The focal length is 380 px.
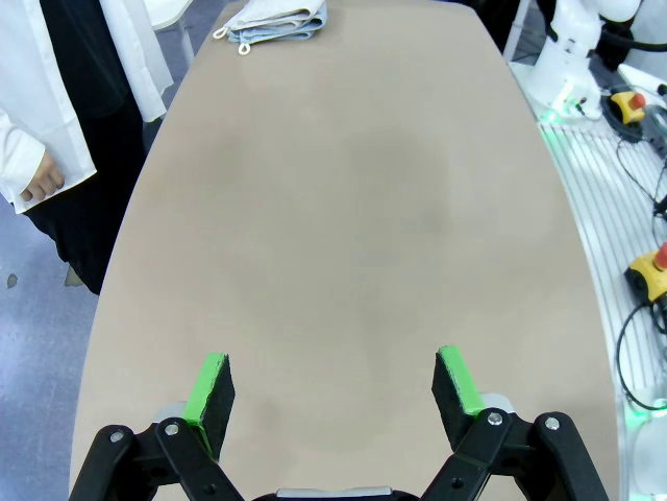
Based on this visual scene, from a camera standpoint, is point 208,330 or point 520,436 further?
point 208,330

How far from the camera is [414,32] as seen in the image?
655 millimetres

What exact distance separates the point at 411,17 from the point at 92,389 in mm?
864

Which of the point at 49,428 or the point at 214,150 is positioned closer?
the point at 214,150

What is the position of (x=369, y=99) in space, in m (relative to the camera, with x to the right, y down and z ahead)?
(0.056, -0.241, 0.543)

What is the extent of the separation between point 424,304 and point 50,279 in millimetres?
1704

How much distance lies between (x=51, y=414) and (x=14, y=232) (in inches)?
41.46

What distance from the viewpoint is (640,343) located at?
484mm

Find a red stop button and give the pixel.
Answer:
[648,281]

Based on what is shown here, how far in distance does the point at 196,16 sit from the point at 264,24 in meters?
2.559

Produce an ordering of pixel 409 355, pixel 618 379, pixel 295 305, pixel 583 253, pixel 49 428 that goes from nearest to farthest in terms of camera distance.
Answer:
1. pixel 409 355
2. pixel 295 305
3. pixel 583 253
4. pixel 618 379
5. pixel 49 428

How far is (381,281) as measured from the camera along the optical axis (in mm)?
398

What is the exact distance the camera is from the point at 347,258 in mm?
411

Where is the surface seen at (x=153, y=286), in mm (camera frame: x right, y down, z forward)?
(-203, 33, 396)

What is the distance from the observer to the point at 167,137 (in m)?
0.514

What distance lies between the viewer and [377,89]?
557 millimetres

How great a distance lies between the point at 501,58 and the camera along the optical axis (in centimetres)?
62.2

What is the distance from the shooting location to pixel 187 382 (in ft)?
1.133
